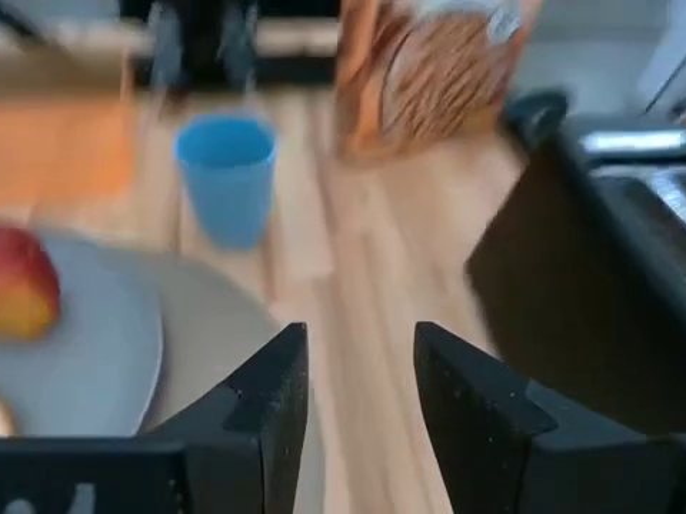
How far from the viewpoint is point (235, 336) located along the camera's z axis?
35.3 cm

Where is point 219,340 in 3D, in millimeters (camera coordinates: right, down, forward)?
(-94, 63, 349)

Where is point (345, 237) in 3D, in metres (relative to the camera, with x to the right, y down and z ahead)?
(0.001, -0.018, 0.432)

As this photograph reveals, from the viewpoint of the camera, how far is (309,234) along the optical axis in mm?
430

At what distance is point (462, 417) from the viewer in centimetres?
8.0

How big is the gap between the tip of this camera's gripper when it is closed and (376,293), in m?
0.29

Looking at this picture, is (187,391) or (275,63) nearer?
(187,391)

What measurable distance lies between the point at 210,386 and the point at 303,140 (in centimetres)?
30.0

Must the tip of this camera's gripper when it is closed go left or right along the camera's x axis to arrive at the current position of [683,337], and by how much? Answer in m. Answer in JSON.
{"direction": "right", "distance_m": 0.159}

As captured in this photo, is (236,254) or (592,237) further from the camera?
(236,254)

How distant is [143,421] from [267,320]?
0.376 feet

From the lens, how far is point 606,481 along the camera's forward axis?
47 millimetres

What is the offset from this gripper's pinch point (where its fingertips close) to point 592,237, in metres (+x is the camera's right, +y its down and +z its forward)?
(0.143, -0.031, 0.174)

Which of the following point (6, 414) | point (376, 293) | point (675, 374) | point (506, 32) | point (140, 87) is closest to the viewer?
point (675, 374)

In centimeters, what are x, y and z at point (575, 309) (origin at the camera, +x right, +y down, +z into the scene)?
(14.6, 3.3, 29.9)

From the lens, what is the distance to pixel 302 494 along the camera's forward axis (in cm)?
28.9

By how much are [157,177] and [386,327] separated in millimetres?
272

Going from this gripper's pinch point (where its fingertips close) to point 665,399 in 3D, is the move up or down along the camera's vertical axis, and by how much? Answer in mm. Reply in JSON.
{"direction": "down", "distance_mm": 54}

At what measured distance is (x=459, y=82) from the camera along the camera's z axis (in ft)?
1.59

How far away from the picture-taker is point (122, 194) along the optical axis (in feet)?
1.45

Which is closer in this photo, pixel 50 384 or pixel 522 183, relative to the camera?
pixel 50 384

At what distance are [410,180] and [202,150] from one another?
0.729ft

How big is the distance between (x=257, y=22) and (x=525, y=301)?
0.57 meters

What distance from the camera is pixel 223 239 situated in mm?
399

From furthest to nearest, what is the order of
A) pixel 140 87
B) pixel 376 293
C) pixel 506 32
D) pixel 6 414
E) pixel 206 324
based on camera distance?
pixel 140 87, pixel 506 32, pixel 376 293, pixel 206 324, pixel 6 414

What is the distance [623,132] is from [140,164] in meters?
0.42

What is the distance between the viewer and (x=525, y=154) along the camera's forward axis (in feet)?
1.76
